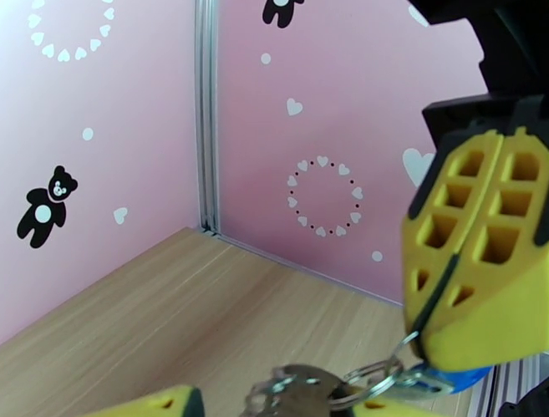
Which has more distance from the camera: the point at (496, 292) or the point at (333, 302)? point at (333, 302)
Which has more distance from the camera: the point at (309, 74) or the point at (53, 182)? point at (309, 74)
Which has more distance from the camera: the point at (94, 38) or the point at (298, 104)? point at (298, 104)
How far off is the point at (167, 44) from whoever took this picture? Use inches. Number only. 25.3
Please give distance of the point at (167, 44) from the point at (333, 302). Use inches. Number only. 23.8
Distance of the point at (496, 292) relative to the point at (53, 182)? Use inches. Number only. 24.5
